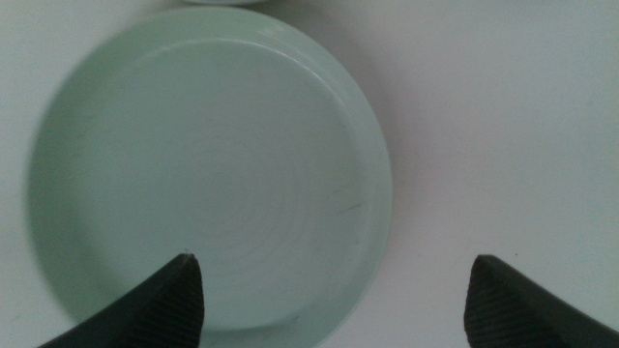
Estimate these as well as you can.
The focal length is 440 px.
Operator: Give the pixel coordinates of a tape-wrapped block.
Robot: I can't find the tape-wrapped block in this picture.
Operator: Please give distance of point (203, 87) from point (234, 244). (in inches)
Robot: I get 3.4 inches.
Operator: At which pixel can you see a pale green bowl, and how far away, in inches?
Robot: (209, 174), 9.3 inches
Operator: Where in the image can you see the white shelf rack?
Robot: I can't spot any white shelf rack.
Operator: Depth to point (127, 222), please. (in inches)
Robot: About 9.4 inches.
